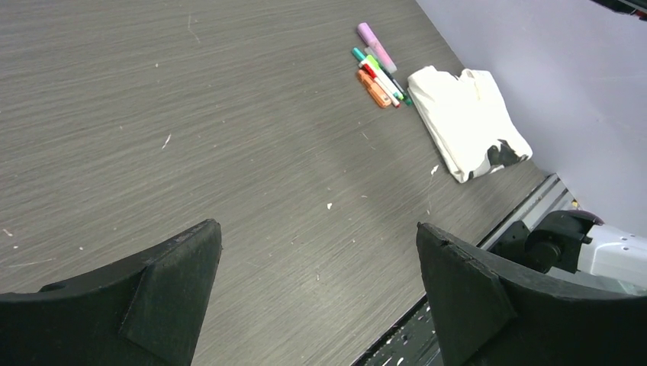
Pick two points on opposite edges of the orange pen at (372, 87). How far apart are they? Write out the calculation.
True span ≈ 8.4 cm
Opposite edges: (359, 70), (387, 106)
Apparent span = √((387 - 359)² + (106 - 70)²) = 46 px
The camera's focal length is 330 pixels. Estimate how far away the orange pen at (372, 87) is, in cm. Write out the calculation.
Distance = focal length × true span / apparent span = 330 × 8.4 / 46 = 60.3 cm
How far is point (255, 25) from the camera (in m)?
0.566
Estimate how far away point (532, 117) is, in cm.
73.6
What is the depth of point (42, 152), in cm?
37.3
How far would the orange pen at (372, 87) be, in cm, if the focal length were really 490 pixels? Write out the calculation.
Distance = focal length × true span / apparent span = 490 × 8.4 / 46 = 89.5 cm
